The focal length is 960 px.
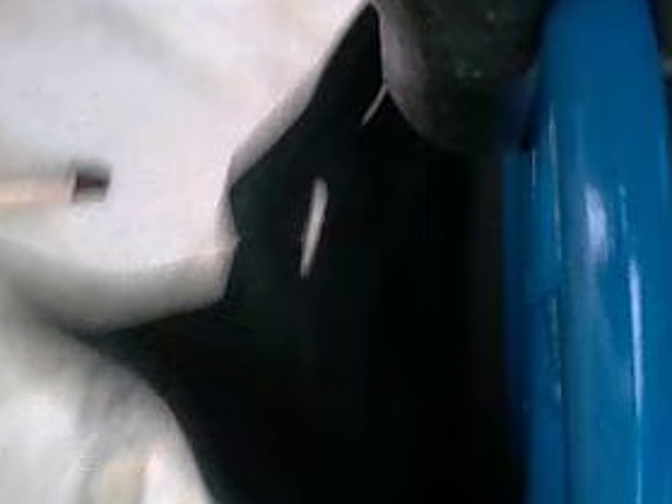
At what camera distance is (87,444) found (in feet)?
3.654

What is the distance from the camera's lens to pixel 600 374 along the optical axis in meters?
0.066

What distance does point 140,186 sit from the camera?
0.987 metres

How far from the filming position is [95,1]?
0.938 metres

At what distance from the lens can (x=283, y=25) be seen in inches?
35.09

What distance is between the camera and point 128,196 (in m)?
0.994

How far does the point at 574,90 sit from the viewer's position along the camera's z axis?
0.199ft

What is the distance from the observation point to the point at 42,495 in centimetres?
115.8

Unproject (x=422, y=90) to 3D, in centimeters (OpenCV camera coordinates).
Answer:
(0.7, -1.3, 7.4)

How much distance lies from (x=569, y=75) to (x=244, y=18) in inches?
34.23

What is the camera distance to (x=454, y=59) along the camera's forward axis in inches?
2.73

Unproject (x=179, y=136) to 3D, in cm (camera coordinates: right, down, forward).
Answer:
(-14.9, -11.4, 95.7)

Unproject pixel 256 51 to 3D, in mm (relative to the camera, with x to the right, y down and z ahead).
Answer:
(-72, -188, 907)
